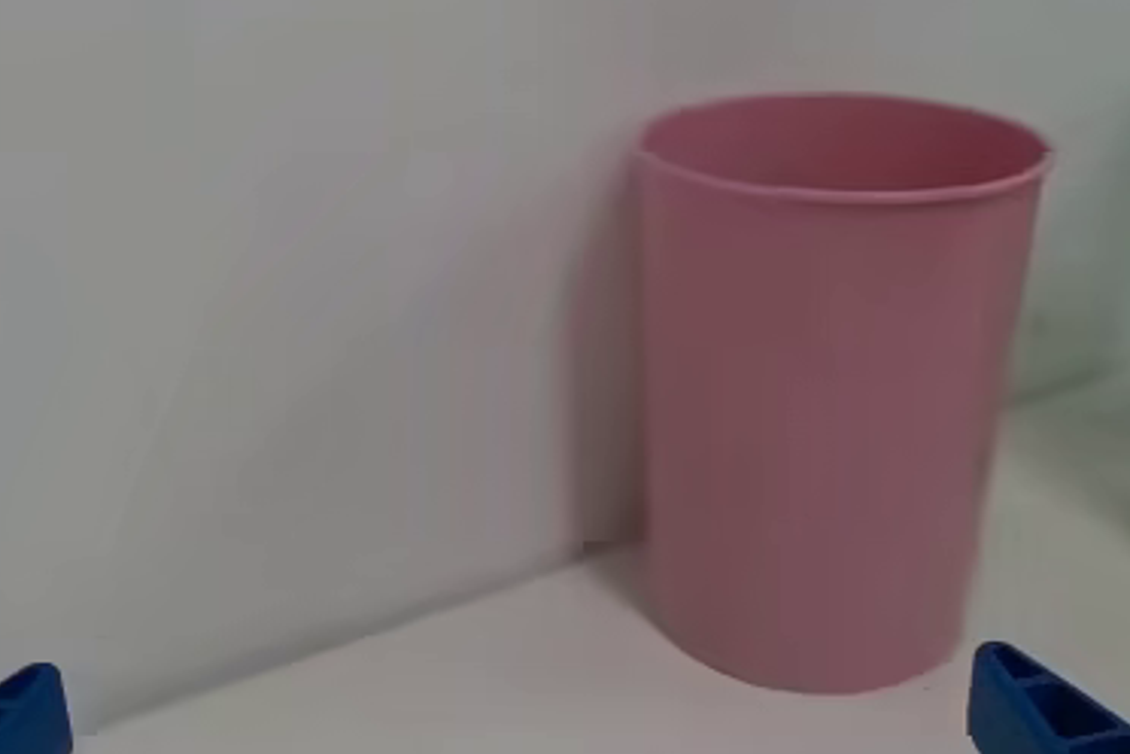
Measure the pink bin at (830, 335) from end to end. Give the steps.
True size ~ 26.7 cm
Endpoints: (745, 678), (855, 95)
Size in the image = sqrt((855 - 745)**2 + (678 - 95)**2) = 593 px
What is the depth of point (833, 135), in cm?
55.3
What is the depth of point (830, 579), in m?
0.488
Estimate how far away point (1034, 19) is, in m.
0.626
